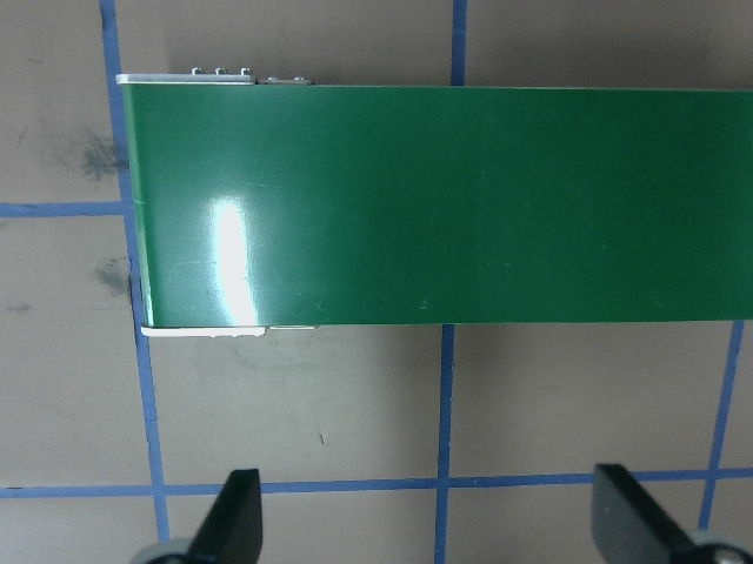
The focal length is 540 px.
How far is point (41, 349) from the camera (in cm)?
42.3
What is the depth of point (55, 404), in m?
0.434
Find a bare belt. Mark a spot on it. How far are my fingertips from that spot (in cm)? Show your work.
Where the fingertips would meet: pixel (421, 479), depth ≈ 16.0 cm
Bare belt: pixel (447, 200), depth ≈ 34.4 cm
Forward = object depth - fingertip depth = 34.4 - 16.0 = 18.4 cm
Right of the fingertips ≈ 3.0 cm
Down from the fingertips ≈ -11.0 cm
Distance = sqrt(forward^2 + right^2 + down^2) = sqrt(18.4^2 + 3.0^2 + (-11.0)^2) = 21.6 cm
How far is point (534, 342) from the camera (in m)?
0.442
